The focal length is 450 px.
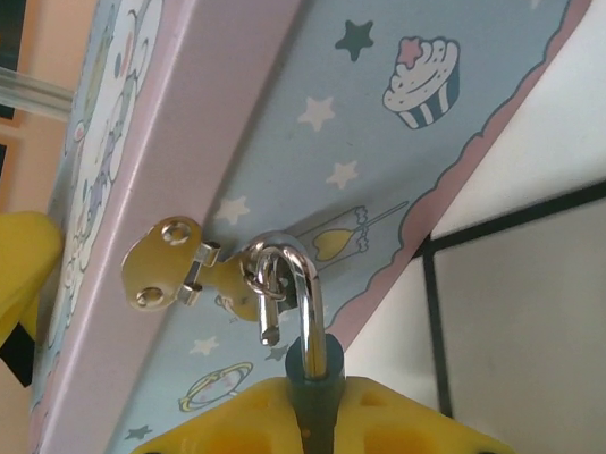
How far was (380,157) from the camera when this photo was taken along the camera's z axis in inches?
3.61

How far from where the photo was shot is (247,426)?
0.233ft

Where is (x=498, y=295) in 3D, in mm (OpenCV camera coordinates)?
(42, 15, 96)

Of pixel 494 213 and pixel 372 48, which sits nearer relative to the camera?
pixel 372 48

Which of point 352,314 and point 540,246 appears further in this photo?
point 352,314

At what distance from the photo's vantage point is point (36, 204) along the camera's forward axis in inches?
27.19

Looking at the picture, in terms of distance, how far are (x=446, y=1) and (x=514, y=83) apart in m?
0.028

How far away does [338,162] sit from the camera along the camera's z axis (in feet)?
0.289

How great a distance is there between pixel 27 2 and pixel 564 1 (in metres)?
0.681

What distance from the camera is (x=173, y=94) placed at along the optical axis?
0.068 metres

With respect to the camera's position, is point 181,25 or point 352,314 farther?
point 352,314

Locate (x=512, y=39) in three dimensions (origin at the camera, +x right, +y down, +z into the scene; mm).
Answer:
(40, -36, 86)

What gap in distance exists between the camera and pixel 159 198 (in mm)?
78

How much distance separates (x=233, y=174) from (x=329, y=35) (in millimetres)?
28

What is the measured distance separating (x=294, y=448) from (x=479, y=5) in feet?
0.261

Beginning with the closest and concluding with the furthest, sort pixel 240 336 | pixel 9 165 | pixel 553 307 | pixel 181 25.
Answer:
pixel 181 25 → pixel 553 307 → pixel 240 336 → pixel 9 165

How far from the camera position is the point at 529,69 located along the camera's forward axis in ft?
0.305

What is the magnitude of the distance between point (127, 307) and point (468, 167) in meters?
0.081

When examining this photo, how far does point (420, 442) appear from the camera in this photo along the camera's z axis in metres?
0.068

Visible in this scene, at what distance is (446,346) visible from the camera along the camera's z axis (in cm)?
10.4

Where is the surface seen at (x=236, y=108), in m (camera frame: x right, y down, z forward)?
(-0.011, -0.019, 0.073)

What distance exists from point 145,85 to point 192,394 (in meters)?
0.084

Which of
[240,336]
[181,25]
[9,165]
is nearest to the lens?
[181,25]
